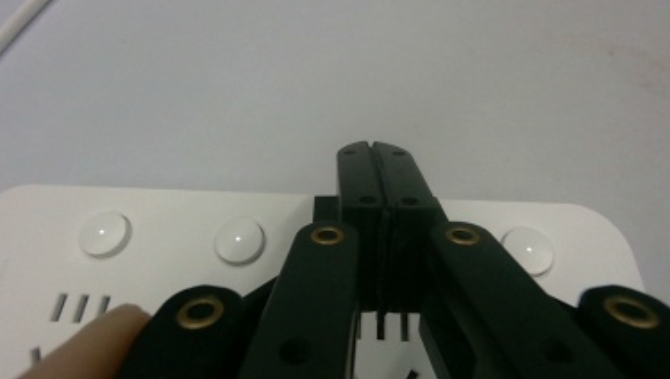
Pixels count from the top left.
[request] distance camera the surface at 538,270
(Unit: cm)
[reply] Maybe 13.2 cm.
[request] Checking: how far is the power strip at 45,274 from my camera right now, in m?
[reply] About 0.138 m from the camera.
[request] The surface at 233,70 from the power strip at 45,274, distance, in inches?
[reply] Approximately 4.6 in.
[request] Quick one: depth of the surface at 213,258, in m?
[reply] Depth: 0.140 m.
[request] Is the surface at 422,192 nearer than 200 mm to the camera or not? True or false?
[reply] True.
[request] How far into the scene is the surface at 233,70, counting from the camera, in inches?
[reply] Depth: 7.5 in.
